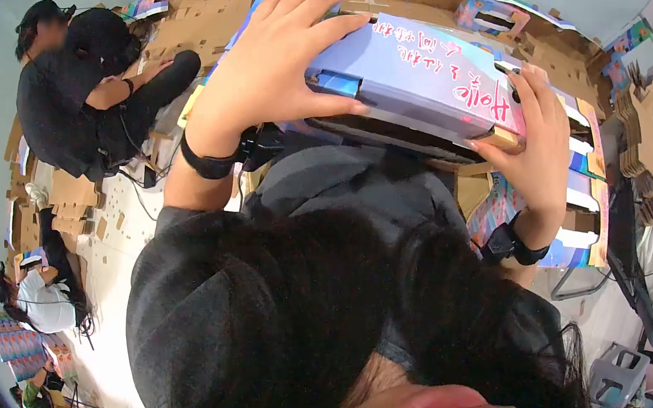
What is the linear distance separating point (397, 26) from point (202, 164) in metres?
0.23

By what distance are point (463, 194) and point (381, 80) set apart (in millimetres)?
392

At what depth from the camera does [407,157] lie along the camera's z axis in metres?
0.44

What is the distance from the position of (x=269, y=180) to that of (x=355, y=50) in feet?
1.06

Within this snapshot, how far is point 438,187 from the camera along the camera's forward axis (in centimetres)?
43.2

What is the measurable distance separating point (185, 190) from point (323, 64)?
194 millimetres

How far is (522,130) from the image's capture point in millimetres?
199

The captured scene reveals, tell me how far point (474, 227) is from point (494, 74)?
0.59 meters

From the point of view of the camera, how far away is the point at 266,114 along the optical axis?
0.19 metres

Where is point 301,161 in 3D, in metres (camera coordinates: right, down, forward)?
(-0.046, -0.075, 0.452)

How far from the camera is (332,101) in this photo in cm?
21.1

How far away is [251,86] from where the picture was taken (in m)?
0.17

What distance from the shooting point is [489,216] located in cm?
58.5

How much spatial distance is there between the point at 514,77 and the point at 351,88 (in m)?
0.18

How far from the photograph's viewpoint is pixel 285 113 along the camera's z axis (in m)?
0.19

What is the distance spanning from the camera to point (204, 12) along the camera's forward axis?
1.05 meters

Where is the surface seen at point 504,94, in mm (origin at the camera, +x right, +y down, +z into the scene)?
(186, -111, 200)

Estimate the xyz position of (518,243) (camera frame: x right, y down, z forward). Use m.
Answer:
(0.229, 0.052, 0.240)
